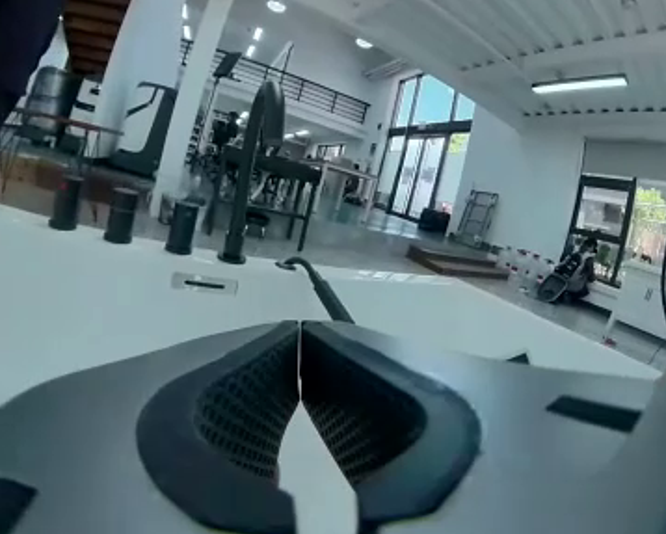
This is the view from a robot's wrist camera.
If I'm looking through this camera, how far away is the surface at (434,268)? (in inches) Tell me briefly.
The z-distance from the camera to the surface at (434,268) is 147.4 inches.
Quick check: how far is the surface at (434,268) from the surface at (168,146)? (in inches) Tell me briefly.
The Euclidean distance from the surface at (434,268) to the surface at (168,146) measures 137.1 inches.
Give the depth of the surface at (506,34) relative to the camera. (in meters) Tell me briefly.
From the viewpoint of this photo, the surface at (506,34) is 2.231 meters away.
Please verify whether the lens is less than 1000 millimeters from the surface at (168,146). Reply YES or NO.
NO.
